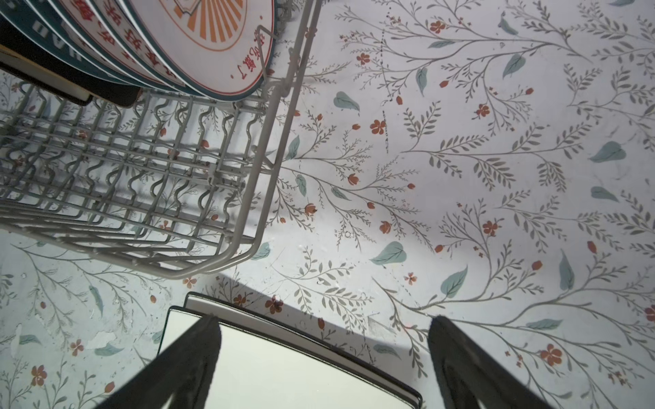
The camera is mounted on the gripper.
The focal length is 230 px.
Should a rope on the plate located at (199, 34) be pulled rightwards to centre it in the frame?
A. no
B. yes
B
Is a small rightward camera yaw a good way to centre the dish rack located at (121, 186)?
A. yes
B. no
B
